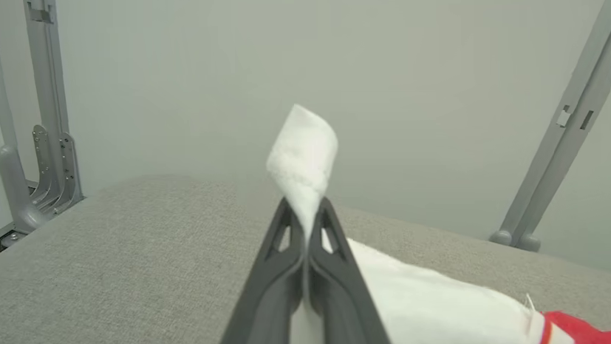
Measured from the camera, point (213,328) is 24.3 cm away.
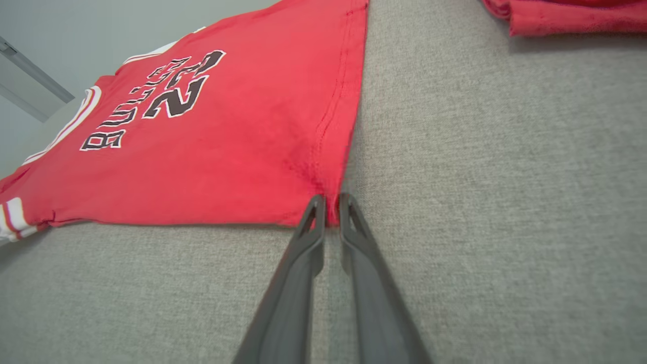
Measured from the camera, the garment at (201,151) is 16.3 cm away.
